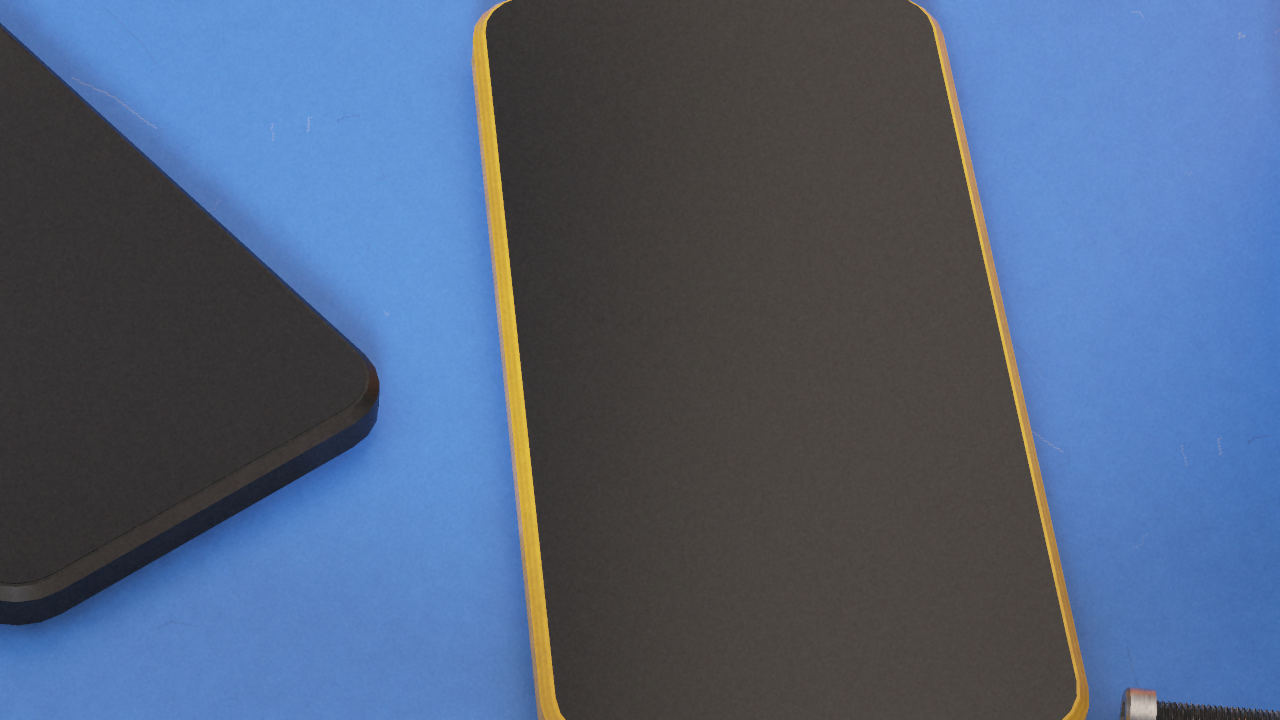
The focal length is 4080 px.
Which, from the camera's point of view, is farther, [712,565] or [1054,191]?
[1054,191]

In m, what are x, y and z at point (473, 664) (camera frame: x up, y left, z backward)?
(-0.043, 0.024, -0.576)

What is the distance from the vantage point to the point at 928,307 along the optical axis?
24.43 inches

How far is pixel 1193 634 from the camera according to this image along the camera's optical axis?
589mm

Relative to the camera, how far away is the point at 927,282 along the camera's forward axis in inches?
24.58

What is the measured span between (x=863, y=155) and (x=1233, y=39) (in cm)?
7.8

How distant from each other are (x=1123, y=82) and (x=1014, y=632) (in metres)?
0.131

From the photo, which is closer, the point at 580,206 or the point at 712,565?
the point at 712,565

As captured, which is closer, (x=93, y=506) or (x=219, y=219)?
(x=93, y=506)

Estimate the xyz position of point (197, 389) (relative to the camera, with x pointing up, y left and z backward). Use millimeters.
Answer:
(-4, 65, -598)

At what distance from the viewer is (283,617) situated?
579 millimetres

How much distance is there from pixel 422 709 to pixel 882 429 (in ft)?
0.273

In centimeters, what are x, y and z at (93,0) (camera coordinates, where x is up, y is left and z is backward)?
(5.9, 9.0, -66.9)

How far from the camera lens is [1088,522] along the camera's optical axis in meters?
0.603

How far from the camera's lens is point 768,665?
1.866 feet

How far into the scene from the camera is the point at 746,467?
59.5cm

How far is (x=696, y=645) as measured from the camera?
1.871ft

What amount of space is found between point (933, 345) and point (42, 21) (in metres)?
0.159

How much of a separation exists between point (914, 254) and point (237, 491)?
114 millimetres

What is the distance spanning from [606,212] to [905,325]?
0.050 m

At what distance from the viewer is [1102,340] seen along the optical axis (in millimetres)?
630
